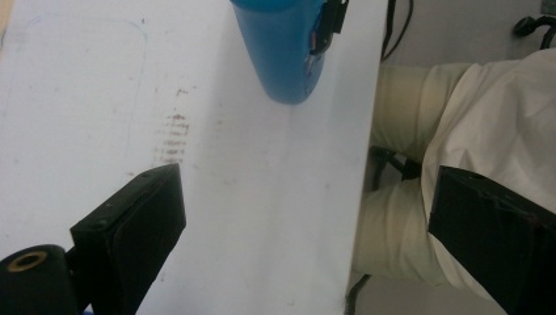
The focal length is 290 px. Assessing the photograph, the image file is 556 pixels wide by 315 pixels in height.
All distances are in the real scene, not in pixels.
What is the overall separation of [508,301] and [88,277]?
9.6cm

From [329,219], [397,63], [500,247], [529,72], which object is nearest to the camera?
[500,247]

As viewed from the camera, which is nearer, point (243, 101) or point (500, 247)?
point (500, 247)

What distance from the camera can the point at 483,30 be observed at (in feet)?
3.359

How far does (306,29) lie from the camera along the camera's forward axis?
0.500 ft

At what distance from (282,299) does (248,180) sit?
0.484ft

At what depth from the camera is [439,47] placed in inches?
40.57

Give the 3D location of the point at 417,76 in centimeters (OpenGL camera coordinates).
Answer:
(23.6, 13.7, -48.0)

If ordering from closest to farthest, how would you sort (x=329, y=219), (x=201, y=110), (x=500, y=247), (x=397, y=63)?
(x=500, y=247)
(x=329, y=219)
(x=201, y=110)
(x=397, y=63)

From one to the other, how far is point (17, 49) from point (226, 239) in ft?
1.279

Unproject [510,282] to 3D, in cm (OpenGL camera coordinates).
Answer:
(5.4, -2.9, -6.6)

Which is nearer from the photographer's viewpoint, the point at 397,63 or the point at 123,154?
the point at 123,154

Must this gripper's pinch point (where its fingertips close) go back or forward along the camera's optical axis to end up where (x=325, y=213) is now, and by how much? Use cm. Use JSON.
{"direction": "forward", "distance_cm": 22.8}

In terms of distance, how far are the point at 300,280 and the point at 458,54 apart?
106.4 cm

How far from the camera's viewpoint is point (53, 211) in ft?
1.207

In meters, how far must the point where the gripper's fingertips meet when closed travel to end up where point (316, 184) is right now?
0.236

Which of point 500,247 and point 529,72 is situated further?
point 529,72

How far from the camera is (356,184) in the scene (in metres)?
0.342

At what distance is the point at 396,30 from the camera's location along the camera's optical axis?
1.048 metres

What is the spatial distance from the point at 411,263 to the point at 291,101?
34.3cm

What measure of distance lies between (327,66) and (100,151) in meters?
0.313

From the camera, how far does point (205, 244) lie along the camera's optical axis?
349mm

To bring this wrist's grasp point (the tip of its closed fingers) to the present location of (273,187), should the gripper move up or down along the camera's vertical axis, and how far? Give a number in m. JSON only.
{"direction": "down", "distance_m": 0.028}

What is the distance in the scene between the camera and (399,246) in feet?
1.446

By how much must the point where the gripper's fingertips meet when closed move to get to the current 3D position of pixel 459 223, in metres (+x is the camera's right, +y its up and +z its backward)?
(0.043, -0.012, 0.032)

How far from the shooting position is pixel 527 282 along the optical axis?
6.2 centimetres

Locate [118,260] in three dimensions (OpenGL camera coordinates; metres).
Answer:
(-0.035, -0.023, -0.063)
